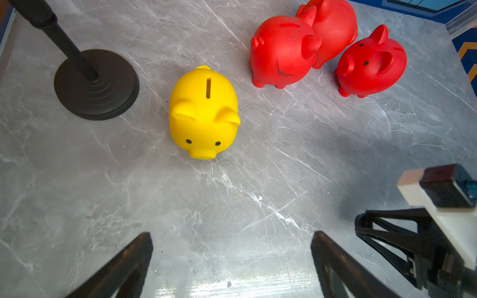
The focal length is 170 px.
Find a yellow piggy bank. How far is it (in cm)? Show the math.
Location: (204, 113)
Edge pixels: (169, 117), (238, 107)
Size in the image = sqrt((238 - 169)**2 + (117 - 107)**2) = 70 px
True size ~ 8.7 cm
Distance = focal length * true size / size in the image = 170 * 8.7 / 70 = 21.1 cm
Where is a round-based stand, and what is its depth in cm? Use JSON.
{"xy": [97, 85], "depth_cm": 25.5}
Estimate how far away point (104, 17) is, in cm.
30.9
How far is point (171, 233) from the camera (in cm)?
24.6
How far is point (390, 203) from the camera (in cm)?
33.9
